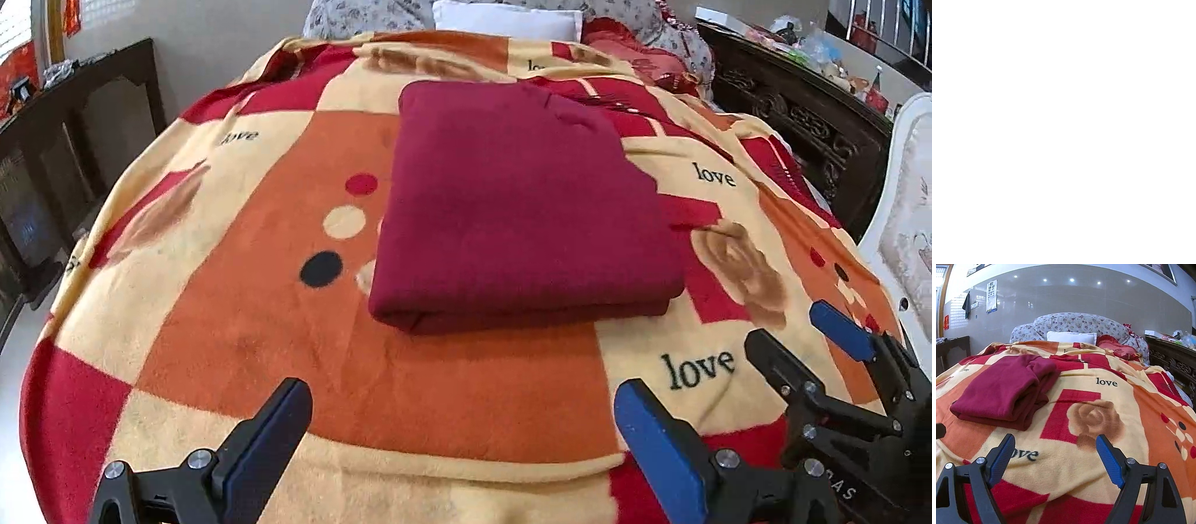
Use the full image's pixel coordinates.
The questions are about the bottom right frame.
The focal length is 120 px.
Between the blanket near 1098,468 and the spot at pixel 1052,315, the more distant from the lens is the spot at pixel 1052,315.
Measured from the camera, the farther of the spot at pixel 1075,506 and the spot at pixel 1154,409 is the spot at pixel 1154,409.
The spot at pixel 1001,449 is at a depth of 7.6 centimeters.
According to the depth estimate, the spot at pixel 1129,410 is 23.7 centimeters from the camera.
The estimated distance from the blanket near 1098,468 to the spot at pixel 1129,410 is 15.3 centimeters.
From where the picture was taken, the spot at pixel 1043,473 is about 11.9 centimeters away.
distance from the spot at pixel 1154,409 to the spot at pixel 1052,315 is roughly 110.3 centimeters
